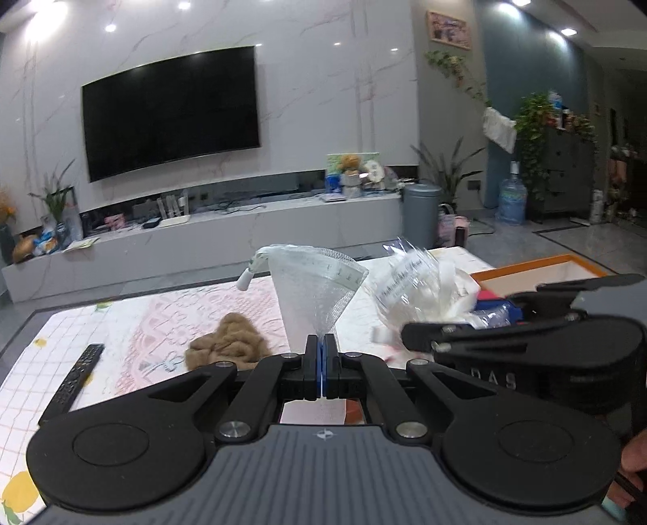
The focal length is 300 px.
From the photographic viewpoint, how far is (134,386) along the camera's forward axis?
0.370 meters

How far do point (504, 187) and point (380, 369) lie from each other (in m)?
2.803

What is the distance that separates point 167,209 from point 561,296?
2.036 metres

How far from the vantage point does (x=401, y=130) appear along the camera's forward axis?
1989 mm

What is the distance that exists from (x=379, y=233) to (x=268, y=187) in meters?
0.809

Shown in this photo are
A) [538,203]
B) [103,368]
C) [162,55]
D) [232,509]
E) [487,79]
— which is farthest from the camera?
[538,203]

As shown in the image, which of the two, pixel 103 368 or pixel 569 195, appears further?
pixel 569 195

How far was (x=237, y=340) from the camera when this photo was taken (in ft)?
1.288

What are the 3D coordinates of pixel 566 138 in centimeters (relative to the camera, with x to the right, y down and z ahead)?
(234.4, -128.8, 201.5)

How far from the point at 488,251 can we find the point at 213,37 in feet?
7.534

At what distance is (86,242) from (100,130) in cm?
73.9

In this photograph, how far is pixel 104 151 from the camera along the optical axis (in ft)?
4.720

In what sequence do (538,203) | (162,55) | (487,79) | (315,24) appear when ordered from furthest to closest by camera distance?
(538,203) → (487,79) → (315,24) → (162,55)

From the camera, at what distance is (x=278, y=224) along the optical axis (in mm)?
1788

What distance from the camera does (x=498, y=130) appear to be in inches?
80.66

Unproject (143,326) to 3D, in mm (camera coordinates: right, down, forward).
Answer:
(-363, 111, 518)

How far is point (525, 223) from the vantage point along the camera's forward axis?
231.0cm

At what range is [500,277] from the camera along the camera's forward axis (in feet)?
1.379

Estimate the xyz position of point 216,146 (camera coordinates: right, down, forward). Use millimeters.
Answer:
(-667, -759, 1658)

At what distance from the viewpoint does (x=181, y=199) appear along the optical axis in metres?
1.760

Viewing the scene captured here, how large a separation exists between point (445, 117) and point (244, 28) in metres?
1.615

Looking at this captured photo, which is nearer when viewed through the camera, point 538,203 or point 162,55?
point 162,55

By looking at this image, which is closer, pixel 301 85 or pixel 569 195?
pixel 301 85
